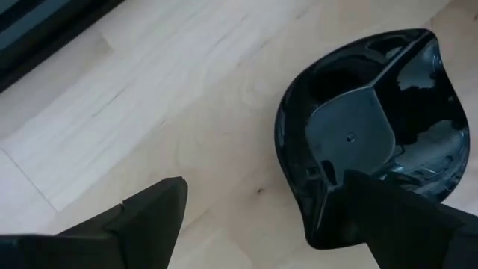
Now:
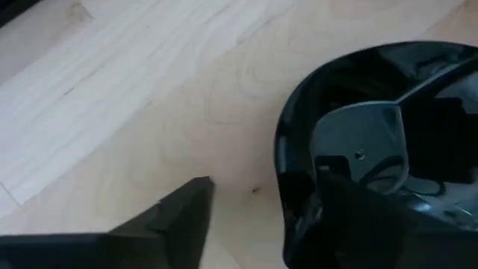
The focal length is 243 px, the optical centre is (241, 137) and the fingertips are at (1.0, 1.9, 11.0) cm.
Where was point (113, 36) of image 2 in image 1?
[131, 65]
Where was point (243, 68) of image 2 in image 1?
[243, 86]
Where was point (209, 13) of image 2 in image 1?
[212, 41]
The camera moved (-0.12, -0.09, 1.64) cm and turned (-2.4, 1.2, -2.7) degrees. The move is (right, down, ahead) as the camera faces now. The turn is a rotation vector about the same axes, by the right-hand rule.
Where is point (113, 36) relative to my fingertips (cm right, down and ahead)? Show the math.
Match in image 1: (131, 65)
Lens distortion: small
Without the rotation = (131, 65) rotated by (2.4, -1.2, 2.7) degrees = (127, 48)
Disparity in x = 127 - 113 = 14 px
Pixels from centre = 127 - 241 = -114 px
Depth = (focal length * move right - pixels from centre * move ahead) / disparity = (243 * (-0.12) - (-114) * 1.64) / 14 = (-29.16 - (-186.96)) / 14 = 157.8 / 14 = 11.3 cm
Right of the camera = (x - centre x) * depth / focal length = (113 - 241) * 11.3 / 243 = -6.0 cm
Down from the camera = (y - centre y) * depth / focal length = (36 - 137) * 11.3 / 243 = -4.7 cm
From the fingertips = (right, down, depth) - fingertips = (-6.0, -4.7, 11.3) - (1.0, 1.9, 11.0) = (-7.0, -6.6, 0.3) cm
Between the fingers? no
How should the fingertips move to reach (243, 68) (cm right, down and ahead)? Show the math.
Match in image 1: (243, 86)
Lens distortion: small
Without the rotation = (243, 86) rotated by (2.4, -1.2, 2.7) degrees = (241, 75)
Disparity in y = 75 - 68 = 7 px, too small to triangulate
Depth by eye ~ 10.9 cm
Right of the camera = (x - centre x) * depth / focal length = (243 - 241) * 10.9 / 243 = 0.1 cm
Down from the camera = (y - centre y) * depth / focal length = (68 - 137) * 10.9 / 243 = -3.1 cm
From the fingertips = (right, down, depth) - fingertips = (0.1, -3.1, 10.9) - (1.0, 1.9, 11.0) = (-0.9, -5.0, -0.1) cm
Between the fingers? no
